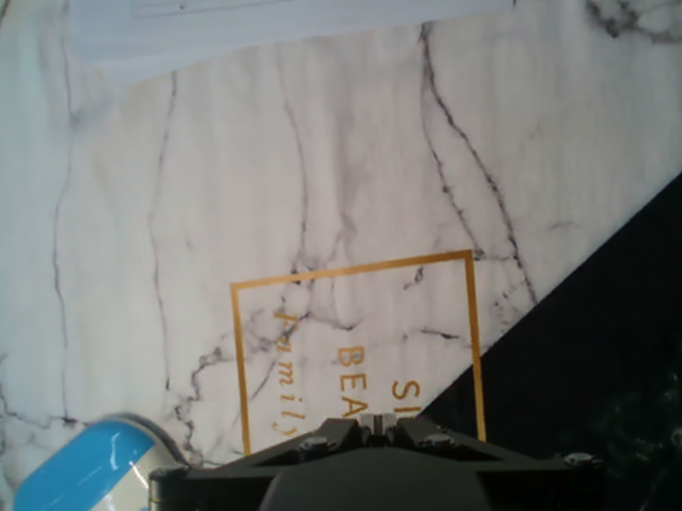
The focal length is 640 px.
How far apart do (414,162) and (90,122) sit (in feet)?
0.806

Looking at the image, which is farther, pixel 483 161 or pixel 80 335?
pixel 80 335

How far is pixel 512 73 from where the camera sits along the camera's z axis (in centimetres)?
37.7

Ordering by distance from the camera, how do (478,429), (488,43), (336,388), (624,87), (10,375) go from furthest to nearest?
(10,375) > (336,388) > (478,429) > (488,43) > (624,87)

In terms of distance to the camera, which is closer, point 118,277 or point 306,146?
point 306,146

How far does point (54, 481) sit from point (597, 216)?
1.405 feet

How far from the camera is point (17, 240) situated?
0.520m

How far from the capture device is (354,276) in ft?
1.404

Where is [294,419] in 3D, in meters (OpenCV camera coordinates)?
(-0.032, 0.115, 0.455)

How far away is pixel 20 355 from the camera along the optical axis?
531mm

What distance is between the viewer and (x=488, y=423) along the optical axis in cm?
40.8

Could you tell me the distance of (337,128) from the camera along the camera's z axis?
0.420 m

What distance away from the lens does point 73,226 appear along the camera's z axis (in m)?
0.500

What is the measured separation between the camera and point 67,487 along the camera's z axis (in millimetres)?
491

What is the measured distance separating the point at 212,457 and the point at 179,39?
299 mm

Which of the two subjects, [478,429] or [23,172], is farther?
[23,172]

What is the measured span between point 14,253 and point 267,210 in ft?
0.718

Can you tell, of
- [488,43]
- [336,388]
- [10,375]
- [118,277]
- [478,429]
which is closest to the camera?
[488,43]

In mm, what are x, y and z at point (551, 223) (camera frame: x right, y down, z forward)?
(127, -19, 380)

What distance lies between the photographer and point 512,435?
1.326ft

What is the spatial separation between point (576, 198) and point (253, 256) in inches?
8.59

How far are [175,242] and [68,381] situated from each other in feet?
0.485

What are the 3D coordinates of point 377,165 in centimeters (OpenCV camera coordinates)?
(2.3, -5.8, 41.4)
